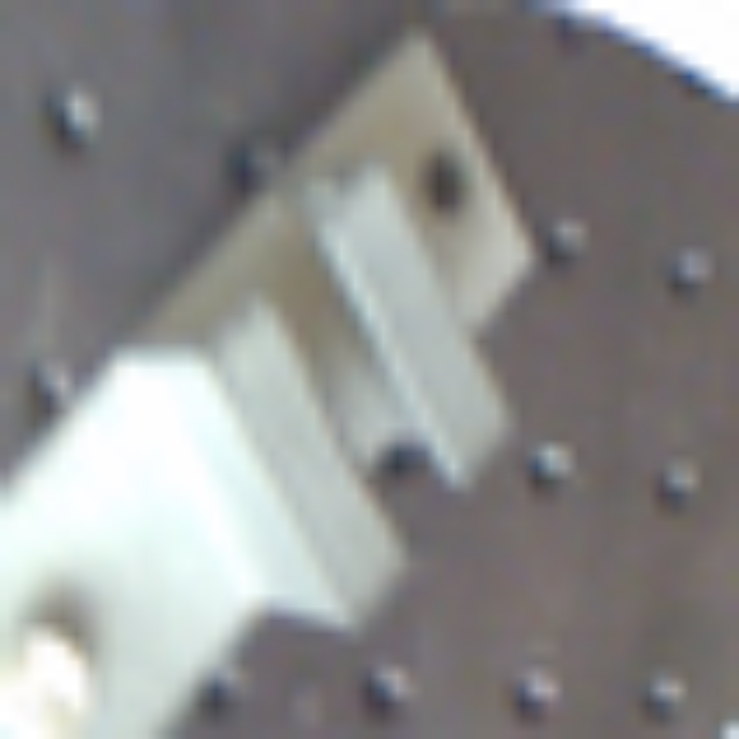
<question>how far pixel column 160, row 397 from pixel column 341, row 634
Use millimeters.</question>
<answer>Approximately 36 mm.</answer>
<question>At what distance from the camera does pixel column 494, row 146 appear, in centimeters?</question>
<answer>Close to 21 cm.</answer>
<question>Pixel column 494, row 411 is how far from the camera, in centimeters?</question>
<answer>Maybe 17 cm.</answer>
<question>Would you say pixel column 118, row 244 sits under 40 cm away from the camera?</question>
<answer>yes</answer>
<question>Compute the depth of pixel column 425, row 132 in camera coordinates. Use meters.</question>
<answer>0.20 m from the camera.</answer>
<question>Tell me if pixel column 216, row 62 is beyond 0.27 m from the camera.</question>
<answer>no</answer>
